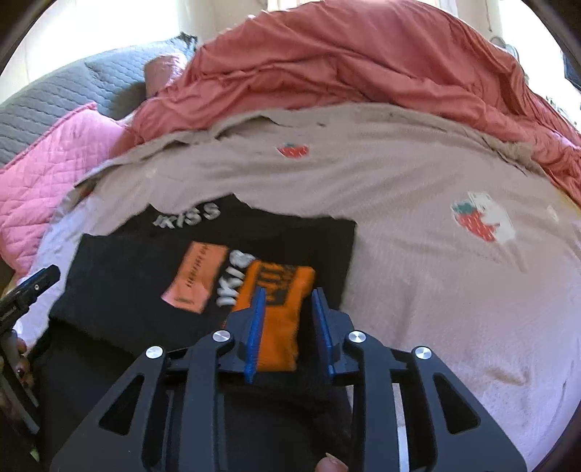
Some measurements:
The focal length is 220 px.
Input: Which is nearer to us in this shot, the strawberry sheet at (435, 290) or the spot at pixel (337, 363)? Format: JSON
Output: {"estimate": "spot at pixel (337, 363)"}
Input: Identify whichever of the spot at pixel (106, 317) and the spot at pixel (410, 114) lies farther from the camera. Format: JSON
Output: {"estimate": "spot at pixel (410, 114)"}
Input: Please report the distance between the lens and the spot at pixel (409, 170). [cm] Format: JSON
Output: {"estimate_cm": 27.4}
